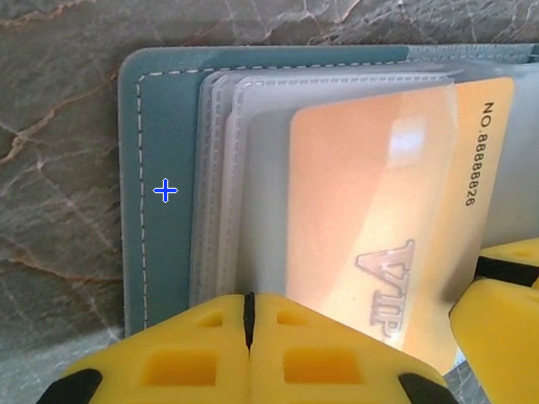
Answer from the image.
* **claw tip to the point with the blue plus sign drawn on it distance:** 3.2 cm
